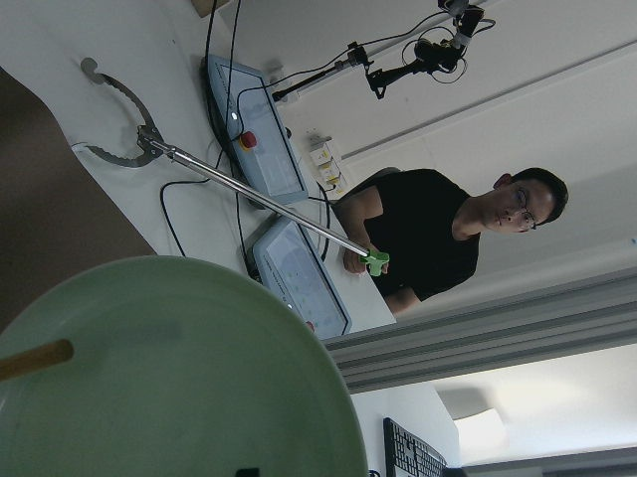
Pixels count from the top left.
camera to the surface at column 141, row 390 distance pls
Approximately 8.5 in
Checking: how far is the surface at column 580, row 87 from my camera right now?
Approximately 83.6 in
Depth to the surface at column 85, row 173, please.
Approximately 16.2 in
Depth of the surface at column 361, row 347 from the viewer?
Approximately 18.3 in
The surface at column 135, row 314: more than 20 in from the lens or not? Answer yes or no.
No
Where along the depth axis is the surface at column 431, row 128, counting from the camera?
Approximately 92.0 in
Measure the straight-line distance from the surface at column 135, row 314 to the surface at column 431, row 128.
Approximately 90.6 in
